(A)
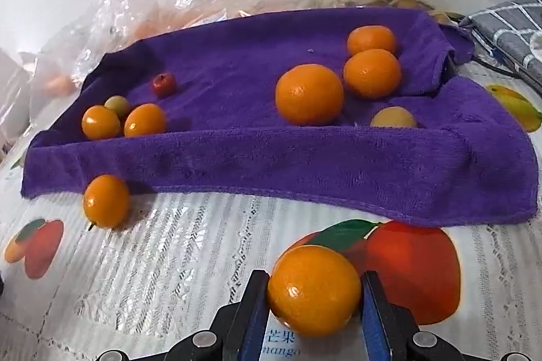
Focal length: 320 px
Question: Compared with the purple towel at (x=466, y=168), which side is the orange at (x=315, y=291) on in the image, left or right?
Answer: Left

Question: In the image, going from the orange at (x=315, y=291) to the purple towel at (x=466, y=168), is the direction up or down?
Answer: Up

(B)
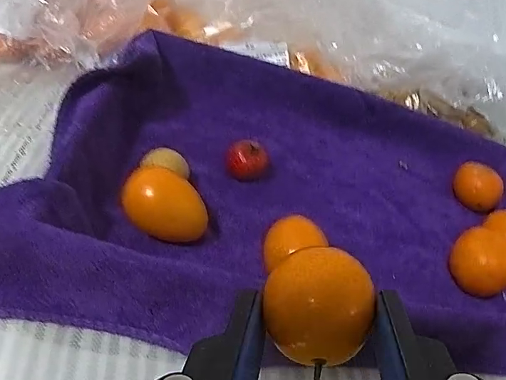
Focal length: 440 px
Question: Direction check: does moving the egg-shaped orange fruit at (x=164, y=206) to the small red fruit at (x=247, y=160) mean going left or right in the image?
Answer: Right

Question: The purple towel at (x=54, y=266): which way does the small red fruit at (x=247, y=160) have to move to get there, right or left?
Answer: Left

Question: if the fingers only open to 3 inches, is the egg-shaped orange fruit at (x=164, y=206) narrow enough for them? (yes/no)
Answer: Yes

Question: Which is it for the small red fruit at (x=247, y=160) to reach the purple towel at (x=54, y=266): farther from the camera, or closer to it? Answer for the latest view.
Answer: Closer

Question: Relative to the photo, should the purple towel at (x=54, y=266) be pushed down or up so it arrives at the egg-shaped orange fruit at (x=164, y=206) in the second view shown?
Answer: Up

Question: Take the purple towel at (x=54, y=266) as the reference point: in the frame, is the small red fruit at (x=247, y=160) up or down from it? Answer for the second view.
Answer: Up

